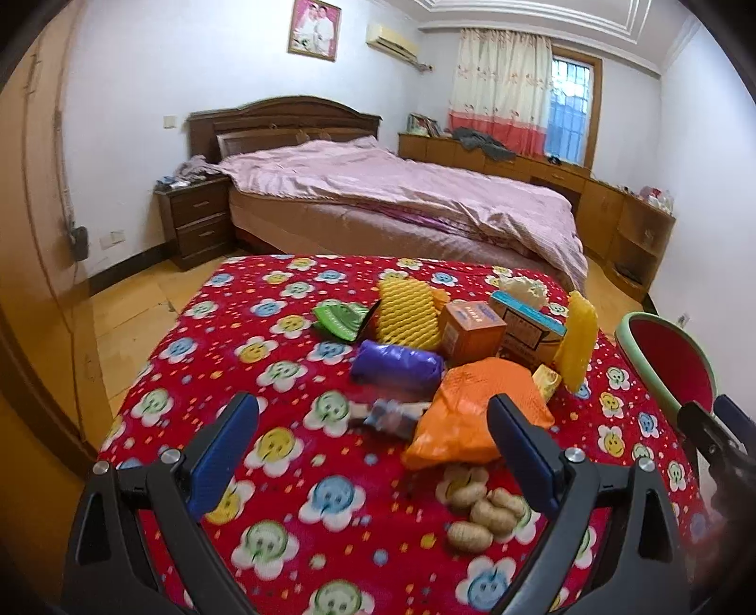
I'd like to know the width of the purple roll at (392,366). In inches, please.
It's about 1.4 in across.

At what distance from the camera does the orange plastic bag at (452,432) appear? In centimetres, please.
It's roughly 16.9 cm from the lens.

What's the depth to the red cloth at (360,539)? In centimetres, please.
13.4 cm from the camera.

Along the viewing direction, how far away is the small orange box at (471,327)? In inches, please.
Maybe 9.5 in.

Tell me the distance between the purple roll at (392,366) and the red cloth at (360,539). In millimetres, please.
Roughly 135 mm.

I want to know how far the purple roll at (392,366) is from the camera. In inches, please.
Somewhere near 9.1 in.

